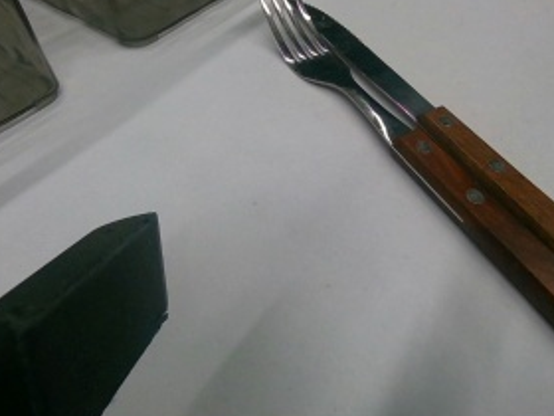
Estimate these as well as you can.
[request] What's the depth to the point at 400,379 in m? No need to be exact. Number only.
[reply] 0.12
[request] What depth does the camera see the point at 503,280 at in m? No need to be exact. Number only.
[reply] 0.13
[request] In terms of depth, which comes first from the camera: the point at 365,191 or the point at 398,381?
[reply] point at 398,381
[request] Which is the far one, the point at 337,389 or the point at 2,161?
[reply] point at 2,161
[request] Please report the distance between the lens and the point at 497,50. I need it in m. No need to be exact. Number only.
[reply] 0.21
